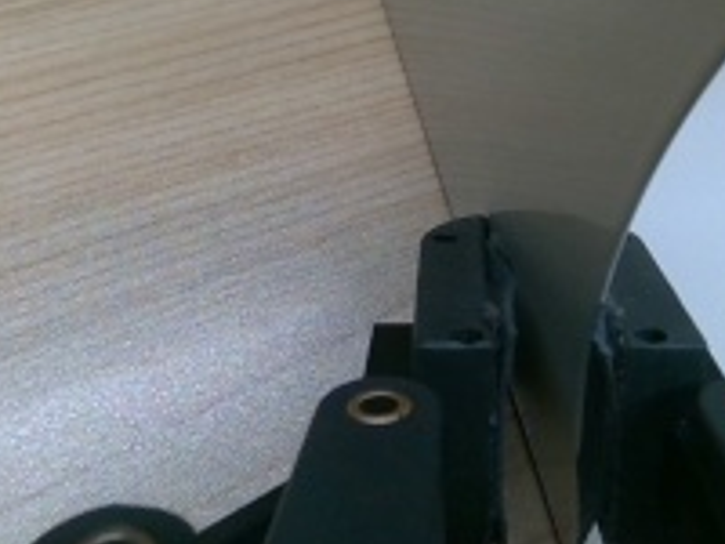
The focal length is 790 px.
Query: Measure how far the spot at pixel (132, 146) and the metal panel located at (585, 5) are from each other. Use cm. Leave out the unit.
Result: 8.0
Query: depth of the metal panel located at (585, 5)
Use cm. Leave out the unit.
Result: 6.5
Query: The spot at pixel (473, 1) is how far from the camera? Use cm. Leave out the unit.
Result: 8.8
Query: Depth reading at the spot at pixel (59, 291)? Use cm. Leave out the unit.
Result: 11.2
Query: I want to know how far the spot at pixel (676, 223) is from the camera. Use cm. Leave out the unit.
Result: 12.5
